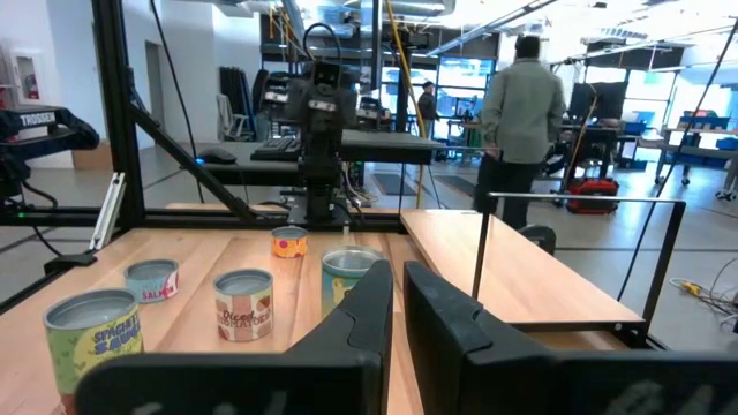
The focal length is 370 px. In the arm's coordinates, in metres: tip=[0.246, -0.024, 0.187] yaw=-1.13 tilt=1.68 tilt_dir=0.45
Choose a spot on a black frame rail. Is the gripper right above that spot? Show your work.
Black frame rail: pixel (631, 332)
Where the gripper would land: below the picture
Error right in the picture ≈ 0.287 m
Error up in the picture ≈ 0.256 m
Picture right, in the arm's axes = (cos(yaw), sin(yaw)) = (cos(-1.13), sin(-1.13)) = (0.427, -0.904)
Picture up, in the arm's axes = (-sin(yaw), cos(yaw)) = (0.904, 0.427)
Move = error right × picture right + error up × picture up = 0.287 × (0.427, -0.904) + 0.256 × (0.904, 0.427) = (0.354, -0.150) m
Target = tip + move = (0.246, -0.024) + (0.354, -0.150) = (0.600, -0.174) m
Length of the move = √(0.354² + (-0.150)²) = 0.384 m
Lined up (within 0.02 m)? 0.384 ≥ 0.02, so no
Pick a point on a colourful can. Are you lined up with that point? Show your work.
Colourful can: pixel (245, 306)
Where the gripper would land: below the picture
Error right in the picture ≈ -0.130 m
Error up in the picture ≈ 0.254 m
Picture right, in the arm's axes = (cos(yaw), sin(yaw)) = (cos(-1.13), sin(-1.13)) = (0.427, -0.904)
Picture up, in the arm's axes = (-sin(yaw), cos(yaw)) = (0.904, 0.427)
Move = error right × picture right + error up × picture up = -0.130 × (0.427, -0.904) + 0.254 × (0.904, 0.427) = (0.174, 0.226) m
Target = tip + move = (0.246, -0.024) + (0.174, 0.226) = (0.420, 0.202) m
Length of the move = √(0.174² + 0.226²) = 0.285 m
Lined up (within 0.02 m)? 0.285 ≥ 0.02, so no
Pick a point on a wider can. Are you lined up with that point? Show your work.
Wider can: pixel (90, 322)
Where the gripper would land: below the picture
Error right in the picture ≈ -0.226 m
Error up in the picture ≈ 0.164 m
Picture right, in the arm's axes = (cos(yaw), sin(yaw)) = (cos(-1.13), sin(-1.13)) = (0.427, -0.904)
Picture up, in the arm's axes = (-sin(yaw), cos(yaw)) = (0.904, 0.427)
Move = error right × picture right + error up × picture up = -0.226 × (0.427, -0.904) + 0.164 × (0.904, 0.427) = (0.052, 0.274) m
Target = tip + move = (0.246, -0.024) + (0.052, 0.274) = (0.298, 0.250) m
Length of the move = √(0.052² + 0.274²) = 0.279 m
Lined up (within 0.02 m)? 0.279 ≥ 0.02, so no
